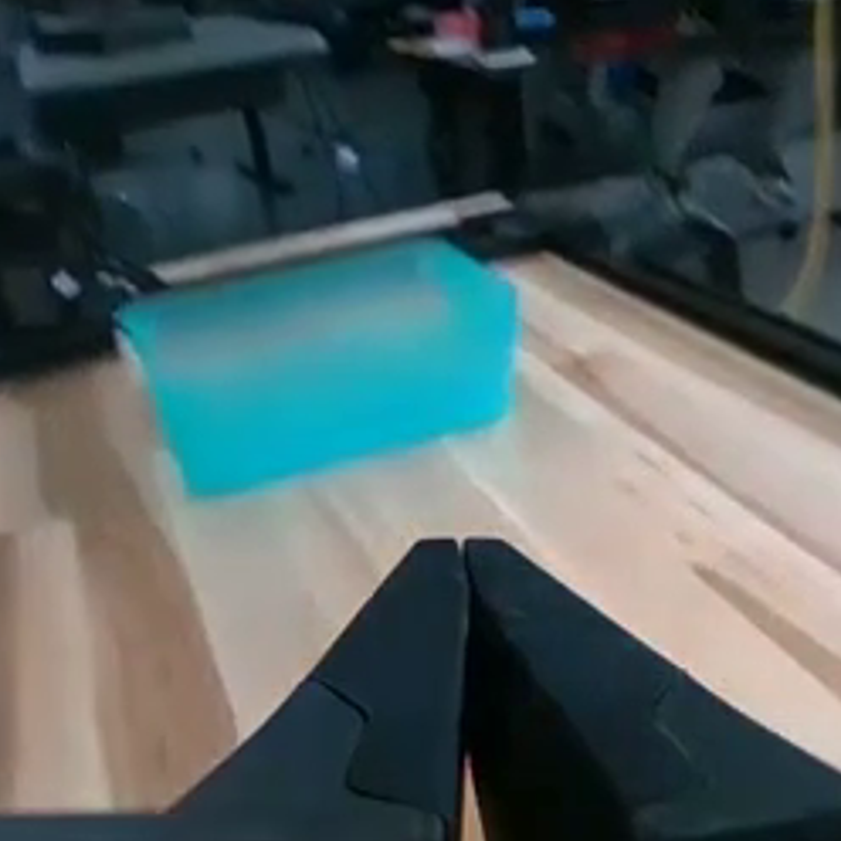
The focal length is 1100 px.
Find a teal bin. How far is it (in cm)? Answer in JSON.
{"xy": [327, 361], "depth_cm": 50.2}
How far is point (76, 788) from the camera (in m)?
0.34
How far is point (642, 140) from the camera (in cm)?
368.5
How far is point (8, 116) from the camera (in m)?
0.66
